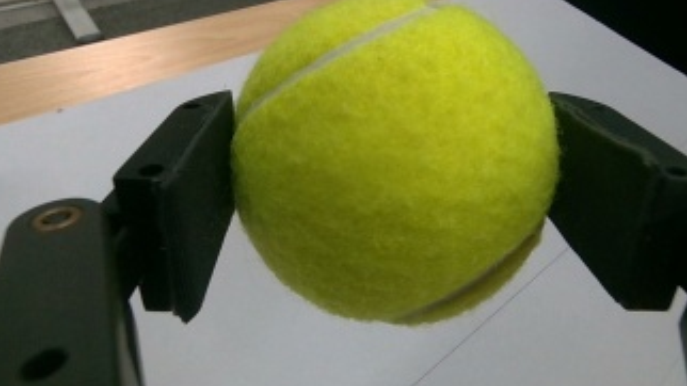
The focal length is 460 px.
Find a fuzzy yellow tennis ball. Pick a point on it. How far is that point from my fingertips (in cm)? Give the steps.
Where the fingertips would meet: pixel (378, 144), depth ≈ 10.8 cm
Fuzzy yellow tennis ball: pixel (397, 148), depth ≈ 7.8 cm
Forward = object depth − fingertip depth = 7.8 − 10.8 = -3.0 cm
Right of the fingertips ≈ 0.2 cm
Down from the fingertips ≈ 0.2 cm
Straight-line distance = √(forward² + right² + down²) = √((-3.0)² + 0.2² + 0.2²) = 3.0 cm
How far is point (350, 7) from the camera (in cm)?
8.9
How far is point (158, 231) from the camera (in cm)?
7.6
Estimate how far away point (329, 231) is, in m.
0.084
